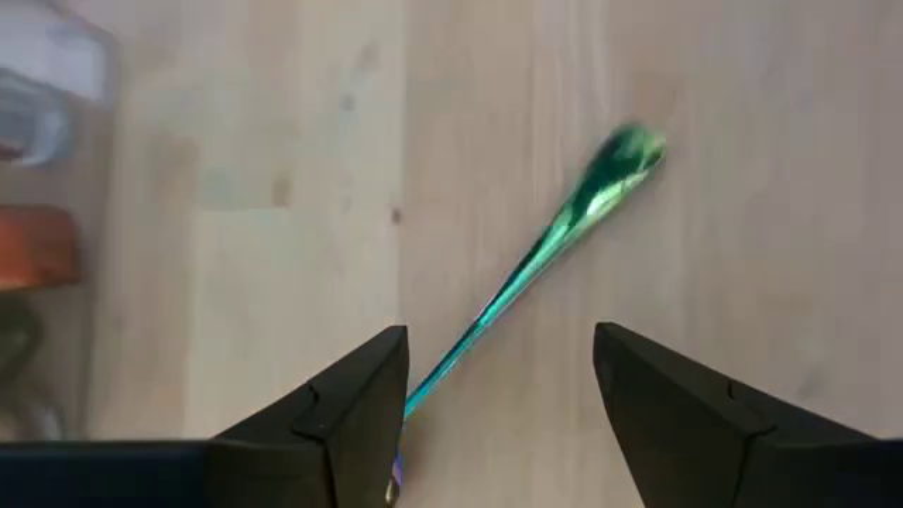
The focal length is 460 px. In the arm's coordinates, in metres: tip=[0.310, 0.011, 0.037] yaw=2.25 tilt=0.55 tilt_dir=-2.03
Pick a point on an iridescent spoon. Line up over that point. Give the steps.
Iridescent spoon: pixel (631, 153)
Where the gripper would land: (520, 334)
Gap right in the picture ≈ 0.037 m
Gap up in the picture ≈ 0.056 m
Picture right, in the arm's axes = (cos(yaw), sin(yaw)) = (cos(2.25), sin(2.25)) = (-0.628, 0.778)
Picture up, in the arm's axes = (-sin(yaw), cos(yaw)) = (-0.778, -0.628)
Move = gap right × picture right + gap up × picture up = 0.037 × (-0.628, 0.778) + 0.056 × (-0.778, -0.628) = (-0.067, -0.006) m
Target = tip + move = (0.310, 0.011) + (-0.067, -0.006) = (0.243, 0.005) m
Distance to move = √((-0.067)² + (-0.006)²) = 0.067 m
Lined up to begin with (within 0.02 m)? 0.067 ≥ 0.02, so no
